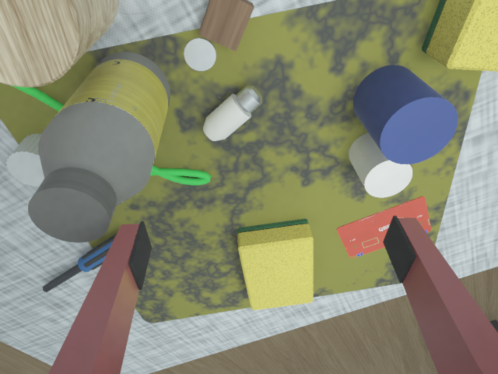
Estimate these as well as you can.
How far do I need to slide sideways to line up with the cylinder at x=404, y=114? Laterally, the cylinder at x=404, y=114 lies away from the gripper tips by 0.085 m right.
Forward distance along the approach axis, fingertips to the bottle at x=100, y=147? The approach depth from the fingertips to the bottle at x=100, y=147 is about 0.030 m.
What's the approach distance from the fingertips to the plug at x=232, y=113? Measured along the approach axis, the fingertips are short of the plug at x=232, y=113 by 0.112 m.
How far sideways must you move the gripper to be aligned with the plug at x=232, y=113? The horizontal offset in the image from the tool tip to the plug at x=232, y=113 is 0.016 m left.
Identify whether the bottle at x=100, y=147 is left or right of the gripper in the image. With respect to the fingers, the bottle at x=100, y=147 is located on the left.
